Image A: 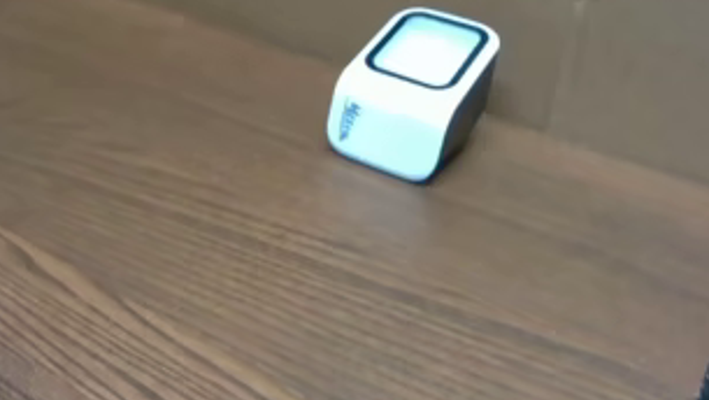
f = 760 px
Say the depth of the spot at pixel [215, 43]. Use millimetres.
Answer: 735 millimeters
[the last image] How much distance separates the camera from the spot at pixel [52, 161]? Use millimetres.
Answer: 499 millimeters
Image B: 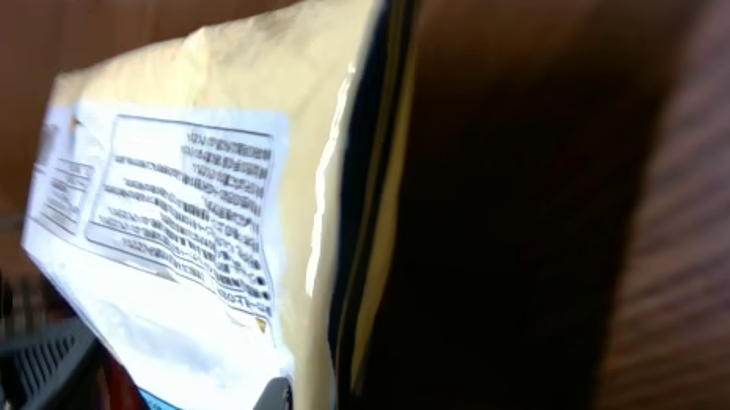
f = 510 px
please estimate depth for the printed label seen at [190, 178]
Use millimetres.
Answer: 115 millimeters
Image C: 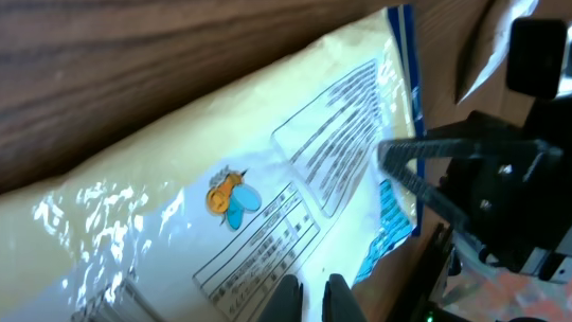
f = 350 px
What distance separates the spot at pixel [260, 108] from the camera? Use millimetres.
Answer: 118 millimeters
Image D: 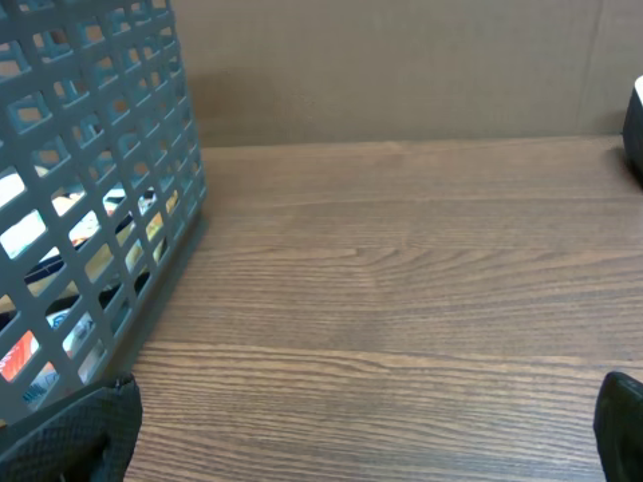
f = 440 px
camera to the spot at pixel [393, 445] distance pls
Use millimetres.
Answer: 249 millimeters
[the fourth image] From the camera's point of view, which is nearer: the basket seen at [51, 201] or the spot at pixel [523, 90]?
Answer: The basket seen at [51, 201]
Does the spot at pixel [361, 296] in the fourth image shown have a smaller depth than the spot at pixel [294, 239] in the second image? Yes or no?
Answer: No
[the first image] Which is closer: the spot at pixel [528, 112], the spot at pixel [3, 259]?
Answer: The spot at pixel [3, 259]
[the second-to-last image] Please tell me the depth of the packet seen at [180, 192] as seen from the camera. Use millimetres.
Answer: 98 millimeters
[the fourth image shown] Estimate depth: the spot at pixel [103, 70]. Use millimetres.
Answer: 284 millimeters
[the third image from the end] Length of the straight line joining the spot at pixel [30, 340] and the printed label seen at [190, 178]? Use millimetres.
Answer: 223 millimeters
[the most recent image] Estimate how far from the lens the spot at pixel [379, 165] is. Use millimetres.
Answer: 555 millimeters
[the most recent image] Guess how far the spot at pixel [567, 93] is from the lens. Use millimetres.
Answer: 531 millimeters
